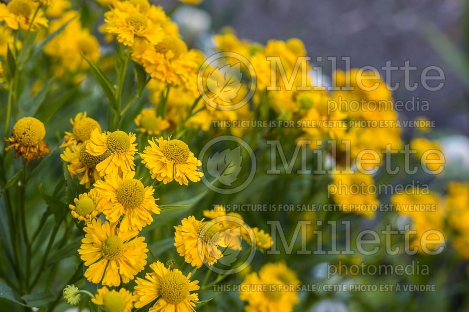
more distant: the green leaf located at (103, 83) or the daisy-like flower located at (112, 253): green leaf
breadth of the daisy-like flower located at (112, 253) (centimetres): 4
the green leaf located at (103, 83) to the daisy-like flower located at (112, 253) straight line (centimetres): 14
